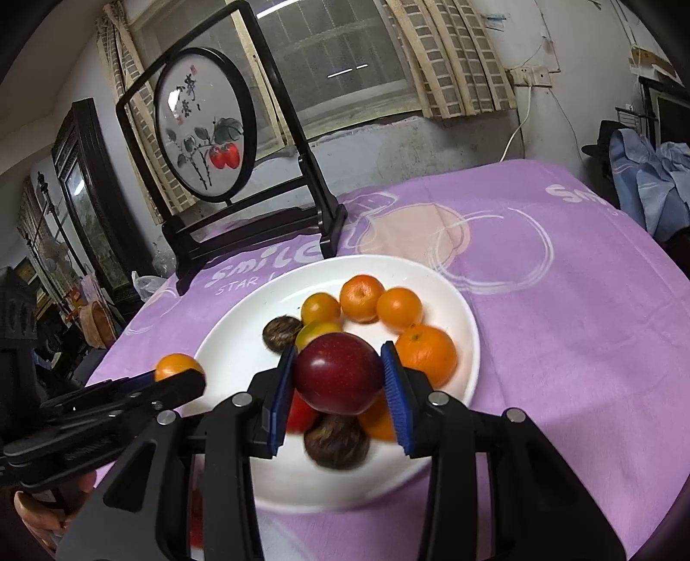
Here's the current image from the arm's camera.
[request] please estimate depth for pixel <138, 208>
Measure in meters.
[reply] About 1.196 m from the camera.
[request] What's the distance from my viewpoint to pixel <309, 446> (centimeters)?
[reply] It's 14.2 cm away.
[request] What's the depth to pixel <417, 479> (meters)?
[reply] It's 0.123 m away.
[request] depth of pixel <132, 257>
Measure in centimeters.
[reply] 118.3 cm from the camera.
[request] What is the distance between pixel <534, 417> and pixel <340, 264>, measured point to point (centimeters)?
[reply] Roughly 24.2 cm.
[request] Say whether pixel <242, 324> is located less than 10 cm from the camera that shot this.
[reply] nope
